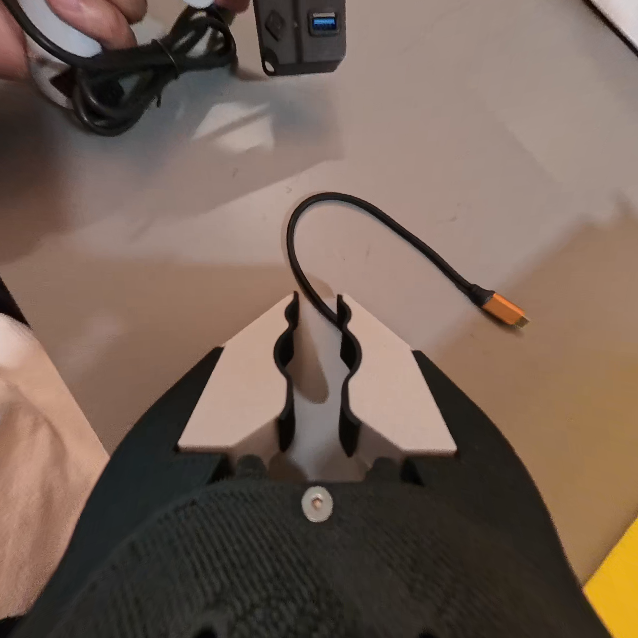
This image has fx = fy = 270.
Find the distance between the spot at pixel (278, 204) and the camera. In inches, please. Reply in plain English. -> The distance from the camera to the spot at pixel (278, 204) is 6.6 inches.
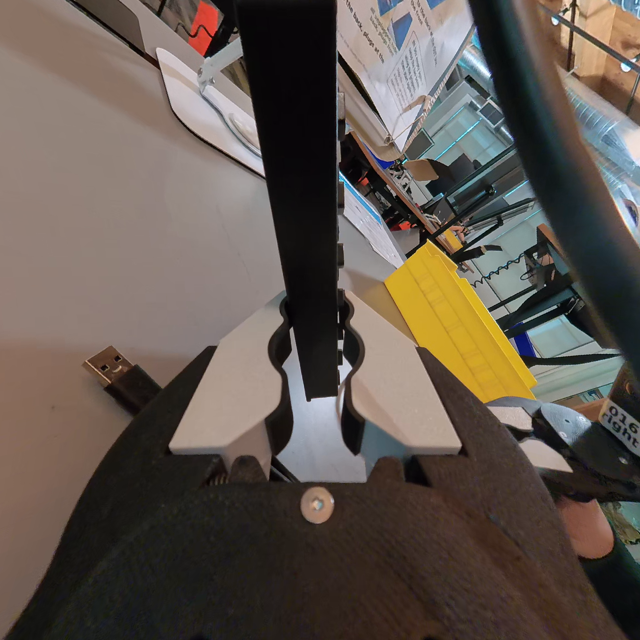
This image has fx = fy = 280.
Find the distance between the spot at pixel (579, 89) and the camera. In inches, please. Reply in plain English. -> The distance from the camera to the spot at pixel (579, 89) is 145.6 inches.
